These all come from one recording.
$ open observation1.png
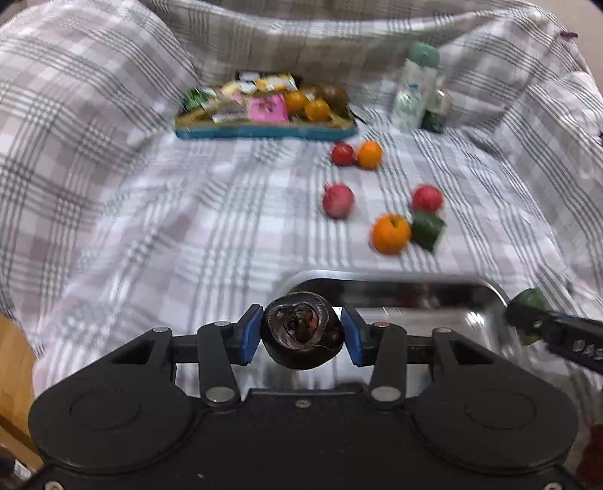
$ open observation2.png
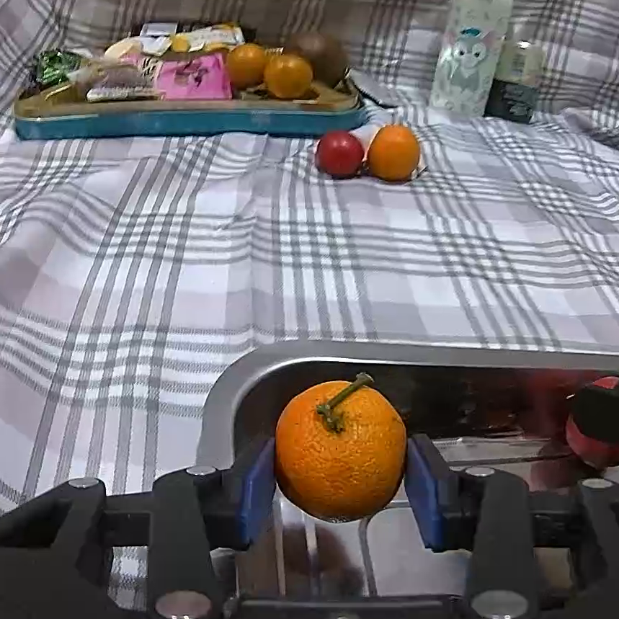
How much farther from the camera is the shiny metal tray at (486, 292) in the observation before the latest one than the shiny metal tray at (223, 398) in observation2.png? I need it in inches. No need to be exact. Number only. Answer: 2
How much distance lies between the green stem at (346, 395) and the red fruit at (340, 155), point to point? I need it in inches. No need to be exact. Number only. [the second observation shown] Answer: 10
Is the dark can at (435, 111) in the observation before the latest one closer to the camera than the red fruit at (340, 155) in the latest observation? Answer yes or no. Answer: no
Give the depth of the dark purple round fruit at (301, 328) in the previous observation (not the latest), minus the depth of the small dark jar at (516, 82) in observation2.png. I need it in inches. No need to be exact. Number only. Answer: -16
